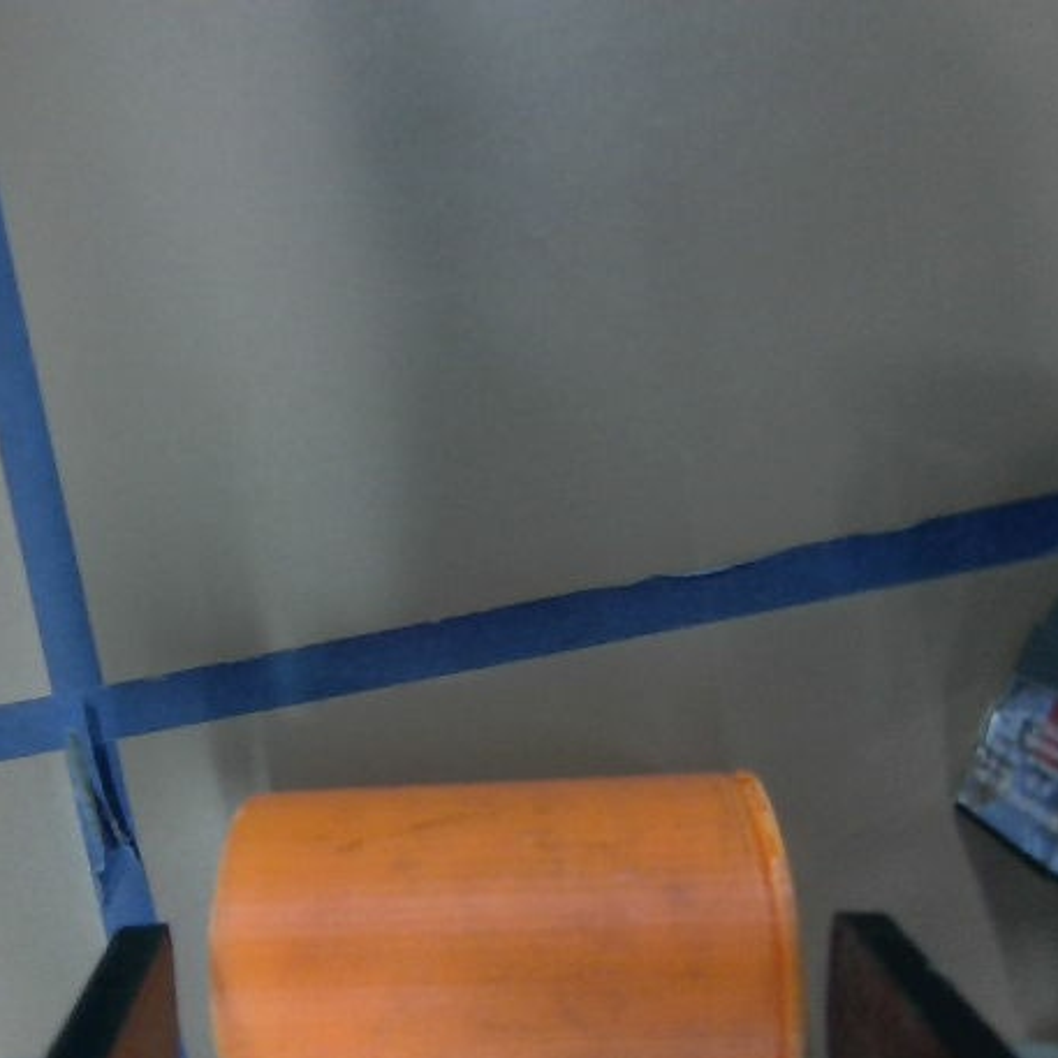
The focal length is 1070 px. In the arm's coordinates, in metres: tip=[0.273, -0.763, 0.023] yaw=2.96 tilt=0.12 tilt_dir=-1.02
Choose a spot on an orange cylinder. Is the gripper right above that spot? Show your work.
Orange cylinder: pixel (589, 880)
Going straight down, the gripper lands at: (492, 944)
Offset right in the picture: about 0.014 m
Offset up in the picture: about 0.013 m
Picture right, in the arm's axes = (cos(yaw), sin(yaw)) = (cos(2.96), sin(2.96)) = (-0.984, 0.181)
Picture up, in the arm's axes = (-sin(yaw), cos(yaw)) = (-0.181, -0.984)
Move = offset right * picture right + offset up * picture up = 0.014 * (-0.984, 0.181) + 0.013 * (-0.181, -0.984) = (-0.016, -0.010) m
Target = tip + move = (0.273, -0.763) + (-0.016, -0.010) = (0.257, -0.773) m
Length of the move = sqrt((-0.016)^2 + (-0.010)^2) = 0.019 m
Lined up (within 0.02 m)? 0.019 < 0.02, so yes
